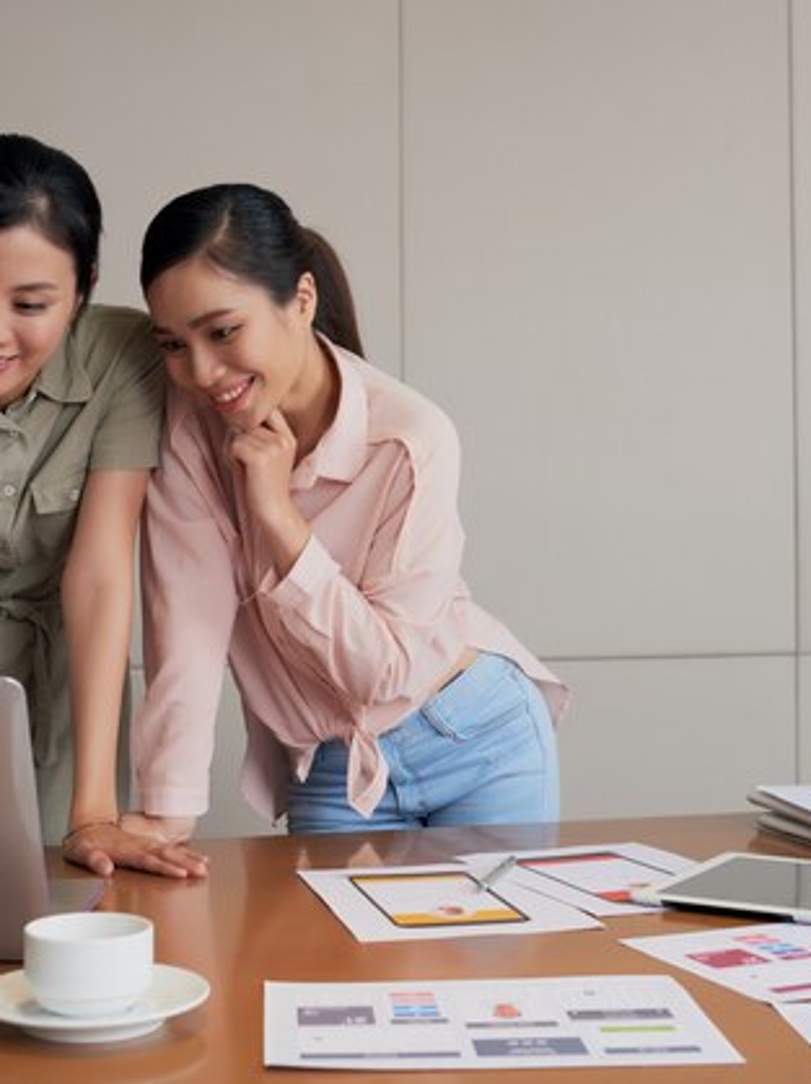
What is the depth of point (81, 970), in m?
1.170
